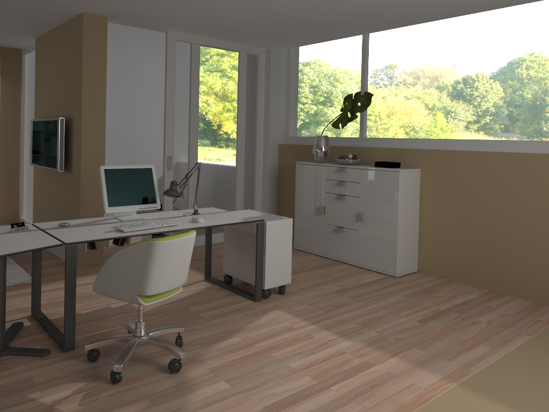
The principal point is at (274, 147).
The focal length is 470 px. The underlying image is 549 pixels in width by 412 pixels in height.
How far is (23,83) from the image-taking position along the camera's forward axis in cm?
705

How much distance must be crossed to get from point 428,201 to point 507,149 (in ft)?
3.07

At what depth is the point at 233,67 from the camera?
247 inches

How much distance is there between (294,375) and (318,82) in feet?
13.7

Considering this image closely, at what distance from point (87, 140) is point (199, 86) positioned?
159 centimetres

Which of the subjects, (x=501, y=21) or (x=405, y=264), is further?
(x=405, y=264)

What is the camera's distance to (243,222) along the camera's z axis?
3.83 meters

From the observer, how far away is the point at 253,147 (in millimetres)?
6588

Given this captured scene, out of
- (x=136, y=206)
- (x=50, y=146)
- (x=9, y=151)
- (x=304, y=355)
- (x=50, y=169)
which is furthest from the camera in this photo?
(x=9, y=151)

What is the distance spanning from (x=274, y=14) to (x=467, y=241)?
2932mm

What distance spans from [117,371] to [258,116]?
4411 millimetres

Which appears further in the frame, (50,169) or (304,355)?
(50,169)

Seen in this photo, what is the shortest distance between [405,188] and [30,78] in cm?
541

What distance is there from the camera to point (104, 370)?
9.01 feet

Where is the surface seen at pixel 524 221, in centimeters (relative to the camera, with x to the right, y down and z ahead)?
(222, 66, 419)

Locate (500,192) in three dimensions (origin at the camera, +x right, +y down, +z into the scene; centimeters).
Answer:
(208, 41, 435)

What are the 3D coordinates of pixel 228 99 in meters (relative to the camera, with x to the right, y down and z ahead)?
(-0.60, -0.63, 6.23)

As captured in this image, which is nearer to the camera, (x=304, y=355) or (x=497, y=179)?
(x=304, y=355)

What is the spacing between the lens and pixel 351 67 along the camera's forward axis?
5835mm

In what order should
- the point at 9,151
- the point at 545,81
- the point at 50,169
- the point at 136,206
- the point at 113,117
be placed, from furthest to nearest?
the point at 113,117
the point at 9,151
the point at 50,169
the point at 545,81
the point at 136,206

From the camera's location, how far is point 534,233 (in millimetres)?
4125

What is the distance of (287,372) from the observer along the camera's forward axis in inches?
110

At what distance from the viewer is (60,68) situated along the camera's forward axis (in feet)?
17.8
